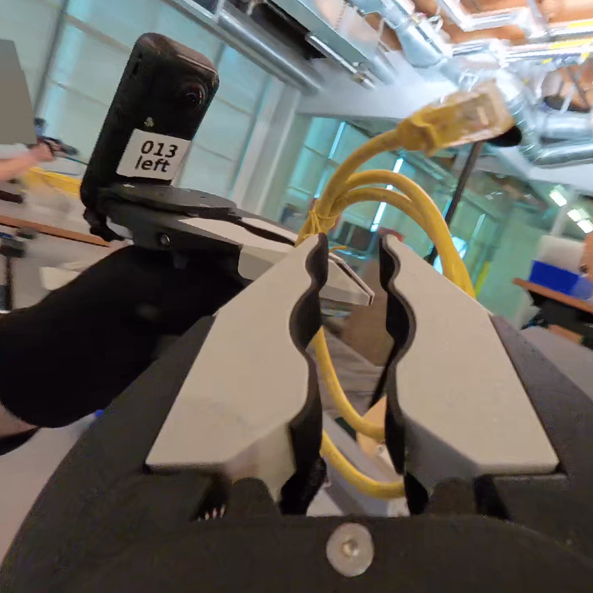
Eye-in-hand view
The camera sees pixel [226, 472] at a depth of 0.066 m.
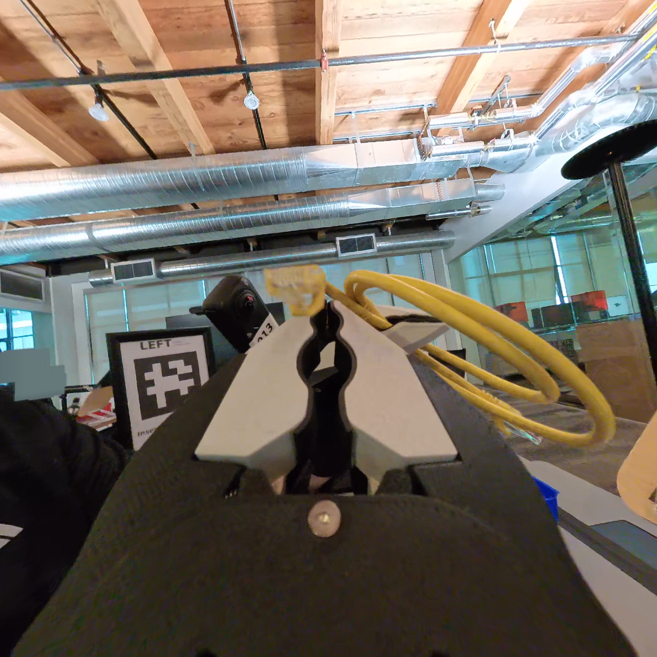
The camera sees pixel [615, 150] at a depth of 1.400 m.
